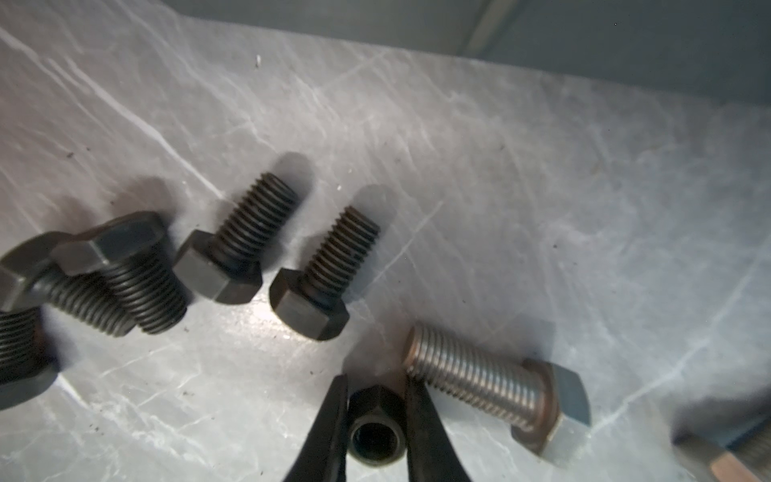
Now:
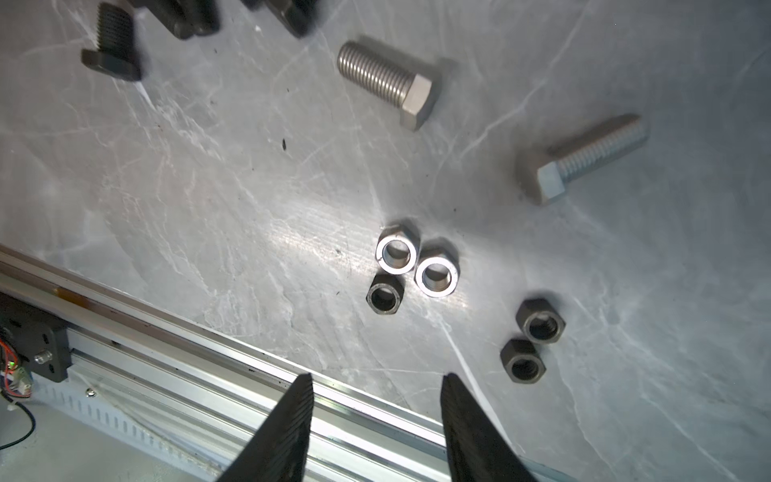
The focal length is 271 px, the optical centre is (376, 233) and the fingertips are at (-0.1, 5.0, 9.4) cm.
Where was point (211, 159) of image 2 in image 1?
[190, 465]
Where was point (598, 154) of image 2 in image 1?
out of view
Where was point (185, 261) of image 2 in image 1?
out of view
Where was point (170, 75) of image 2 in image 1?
[110, 363]
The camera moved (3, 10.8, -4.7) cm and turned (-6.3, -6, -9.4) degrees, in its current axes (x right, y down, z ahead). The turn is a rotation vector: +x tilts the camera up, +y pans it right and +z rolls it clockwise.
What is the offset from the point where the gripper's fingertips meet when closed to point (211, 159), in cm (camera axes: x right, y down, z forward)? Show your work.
In image 1: (190, 465)
Lens distortion: small
Without the rotation = (190, 465) rotated by (6.3, 6, 9.4) degrees = (213, 379)
Shift in y = 379 - 159 = 220 px
Pixels from centre = 379 - 233 = 146 px
Depth = (focal length * move down - pixels from centre * move ahead) / shift = (271 * 10.8 - 146 * (-4.7)) / 220 = (2926.8 - (-686.2)) / 220 = 3613 / 220 = 16.4 cm
Right of the camera: about -10.0 cm
Down from the camera: about -4.2 cm
Offset = (right, down, depth) - fingertips = (-10.0, -4.2, 16.4) - (-0.1, 5.0, 9.4) = (-9.9, -9.2, 7.0) cm
Between the fingers? no
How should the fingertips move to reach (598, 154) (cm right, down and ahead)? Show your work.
In image 1: out of view, so can't triangulate
Depth: about 11.9 cm
Right of the camera: about 9.8 cm
Down from the camera: about -3.2 cm
Offset = (right, down, depth) - fingertips = (9.8, -3.2, 11.9) - (-0.1, 5.0, 9.4) = (9.9, -8.2, 2.5) cm
Between the fingers? no
